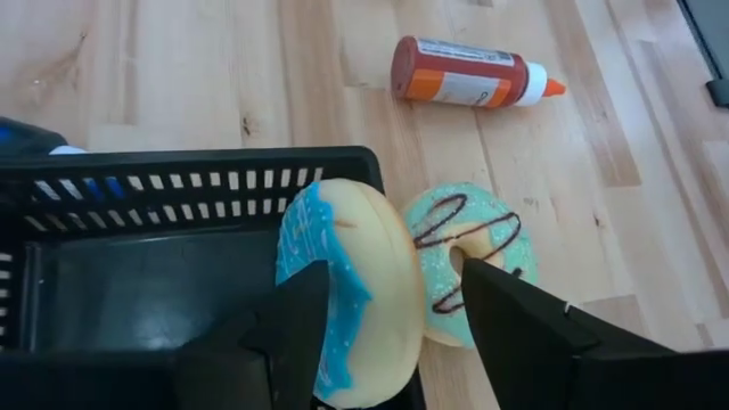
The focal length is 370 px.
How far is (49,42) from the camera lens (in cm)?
19.3

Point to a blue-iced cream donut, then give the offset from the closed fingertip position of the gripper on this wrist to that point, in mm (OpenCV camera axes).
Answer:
(343,297), offset (-17, 9, 5)

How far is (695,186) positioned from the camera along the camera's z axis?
0.296 meters

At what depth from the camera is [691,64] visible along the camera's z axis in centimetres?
35.2

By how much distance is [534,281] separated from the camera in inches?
7.60

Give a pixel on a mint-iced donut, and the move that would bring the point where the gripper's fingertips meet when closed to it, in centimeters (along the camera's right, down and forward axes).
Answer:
[440, 264], offset (2.6, 0.9, 7.1)

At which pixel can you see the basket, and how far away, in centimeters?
(149, 229), 17.0 centimeters

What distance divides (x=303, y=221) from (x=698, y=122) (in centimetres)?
38.1

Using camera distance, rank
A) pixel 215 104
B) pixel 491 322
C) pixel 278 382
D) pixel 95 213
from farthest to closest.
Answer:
pixel 215 104, pixel 95 213, pixel 491 322, pixel 278 382

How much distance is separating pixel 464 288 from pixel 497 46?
24.5cm

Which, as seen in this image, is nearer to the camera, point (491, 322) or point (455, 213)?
point (491, 322)

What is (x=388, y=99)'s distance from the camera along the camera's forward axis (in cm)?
24.1

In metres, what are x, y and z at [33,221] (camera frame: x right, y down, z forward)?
(-0.131, 0.005, 0.144)

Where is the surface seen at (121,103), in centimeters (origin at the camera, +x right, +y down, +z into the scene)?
(-13.0, -5.6, 19.3)

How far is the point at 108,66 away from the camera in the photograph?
19.8 cm

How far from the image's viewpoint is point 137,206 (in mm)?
152

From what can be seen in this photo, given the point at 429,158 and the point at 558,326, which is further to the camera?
the point at 429,158

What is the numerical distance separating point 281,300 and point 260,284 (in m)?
0.113

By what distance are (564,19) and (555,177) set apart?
6.35 inches

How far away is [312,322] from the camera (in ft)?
0.274
